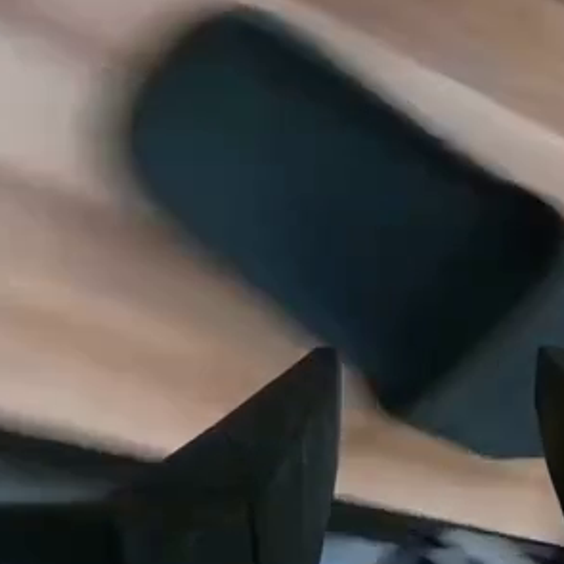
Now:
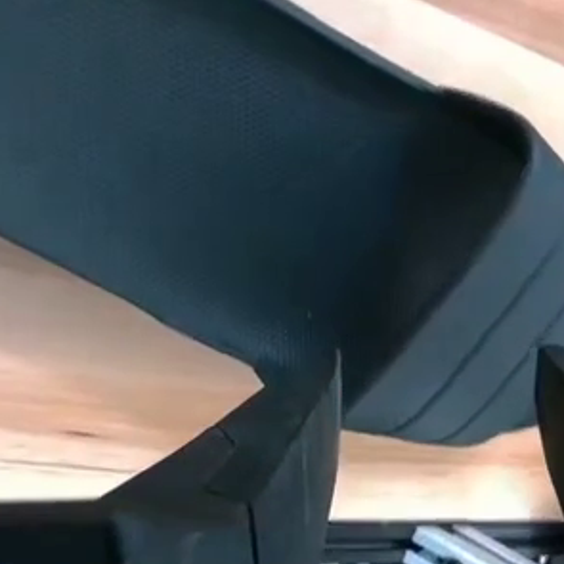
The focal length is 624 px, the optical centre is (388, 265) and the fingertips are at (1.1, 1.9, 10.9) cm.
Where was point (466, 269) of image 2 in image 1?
[508, 312]
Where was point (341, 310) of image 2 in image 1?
[420, 335]
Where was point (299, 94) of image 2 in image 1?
[417, 172]
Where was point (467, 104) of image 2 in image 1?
[528, 194]
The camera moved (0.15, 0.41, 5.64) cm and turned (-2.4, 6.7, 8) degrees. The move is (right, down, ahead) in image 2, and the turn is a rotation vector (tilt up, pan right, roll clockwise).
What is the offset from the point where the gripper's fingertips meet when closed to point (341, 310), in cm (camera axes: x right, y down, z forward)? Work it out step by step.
In image 1: (420, 335)
Lens distortion: small
Corrected for the turn = (420, 335) rotated by (2.4, -6.7, -8) degrees = (355, 309)
Shift in x = 355 - 341 = 14 px
Pixels from centre = 355 - 388 = -33 px
Depth = (focal length * move right - pixels from centre * move ahead) / shift = (624 * 0.15 - (-33) * 5.64) / 14 = (93.6 - (-186.12)) / 14 = 279.72 / 14 = 20.0 cm
Right of the camera = (x - centre x) * depth / focal length = (341 - 388) * 20.0 / 624 = -1.5 cm
Down from the camera = (y - centre y) * depth / focal length = (310 - 265) * 20.0 / 624 = 1.4 cm
From the fingertips = (right, down, depth) - fingertips = (-1.5, 1.4, 20.0) - (1.1, 1.9, 10.9) = (-2.6, -0.5, 9.1) cm
Is that point where the fingertips would close? no
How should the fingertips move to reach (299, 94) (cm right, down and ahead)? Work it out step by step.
In image 1: (417, 172)
Lens distortion: small
Corrected for the turn = (417, 172) rotated by (2.4, -6.7, -8) degrees = (329, 147)
Shift in y = 147 - 94 = 53 px
Pixels from centre = 147 - 265 = -118 px
Depth = (focal length * move down - pixels from centre * move ahead) / shift = (624 * 0.41 - (-118) * 5.64) / 53 = (255.84 - (-665.52)) / 53 = 921.36 / 53 = 17.4 cm
Right of the camera = (x - centre x) * depth / focal length = (299 - 388) * 17.4 / 624 = -2.5 cm
Down from the camera = (y - centre y) * depth / focal length = (94 - 265) * 17.4 / 624 = -4.8 cm
From the fingertips = (right, down, depth) - fingertips = (-2.5, -4.8, 17.4) - (1.1, 1.9, 10.9) = (-3.6, -6.7, 6.5) cm
Is that point where the fingertips would close? no
